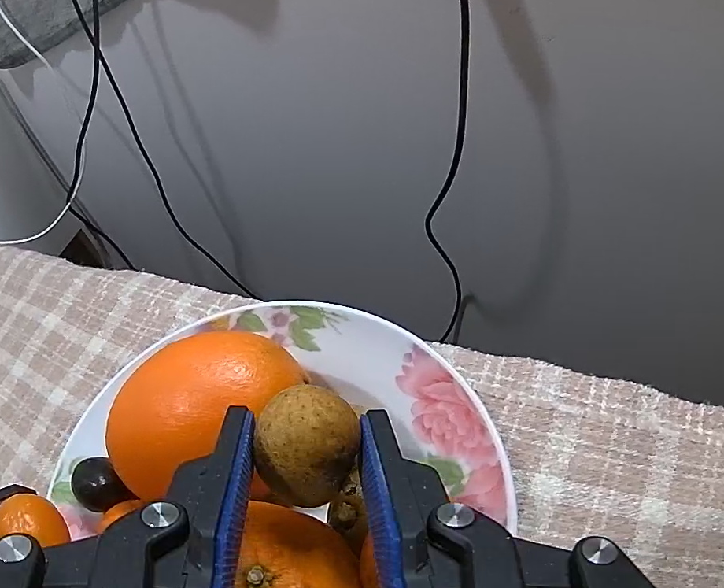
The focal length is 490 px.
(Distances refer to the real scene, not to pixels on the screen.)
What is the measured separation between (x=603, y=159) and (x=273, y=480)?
0.259 meters

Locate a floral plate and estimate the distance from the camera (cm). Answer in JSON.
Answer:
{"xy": [456, 402], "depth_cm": 16.2}

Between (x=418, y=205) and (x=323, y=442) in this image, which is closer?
(x=323, y=442)

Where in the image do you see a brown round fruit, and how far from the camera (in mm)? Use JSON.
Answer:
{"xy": [308, 445], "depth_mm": 107}

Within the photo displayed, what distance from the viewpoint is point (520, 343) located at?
43.3 centimetres

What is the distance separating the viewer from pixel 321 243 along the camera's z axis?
43.1cm

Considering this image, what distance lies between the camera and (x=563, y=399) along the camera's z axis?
0.186 m

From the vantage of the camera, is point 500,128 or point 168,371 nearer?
point 168,371

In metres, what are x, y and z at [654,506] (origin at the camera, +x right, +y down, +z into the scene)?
(0.115, 0.080, 0.149)

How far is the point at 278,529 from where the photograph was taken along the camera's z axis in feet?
0.396

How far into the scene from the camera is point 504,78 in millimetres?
247

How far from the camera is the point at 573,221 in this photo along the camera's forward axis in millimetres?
307

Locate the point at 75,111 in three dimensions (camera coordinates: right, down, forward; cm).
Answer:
(-27.9, -18.5, 39.6)

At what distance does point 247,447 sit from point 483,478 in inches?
3.19

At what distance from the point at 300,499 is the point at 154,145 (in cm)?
38.9

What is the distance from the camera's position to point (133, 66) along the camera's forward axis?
1.081 feet

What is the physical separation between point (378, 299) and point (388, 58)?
0.248 metres

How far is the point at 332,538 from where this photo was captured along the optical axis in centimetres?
12.7

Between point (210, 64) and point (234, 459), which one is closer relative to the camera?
point (234, 459)
